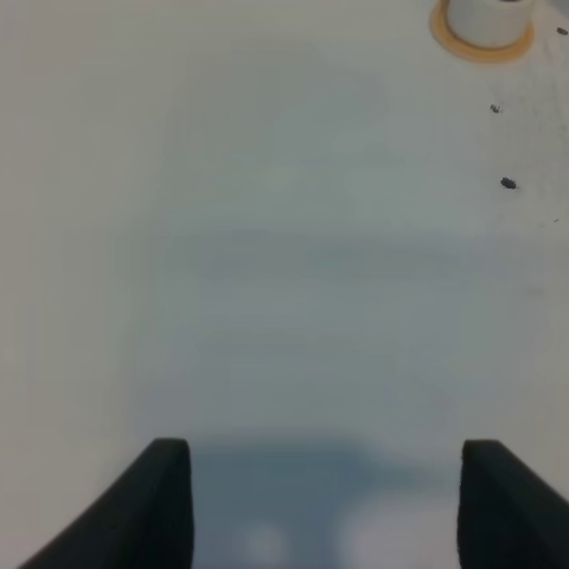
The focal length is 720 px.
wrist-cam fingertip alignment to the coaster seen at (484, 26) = 11 centimeters to the right / 5 centimeters up
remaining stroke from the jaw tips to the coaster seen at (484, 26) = 39 centimeters
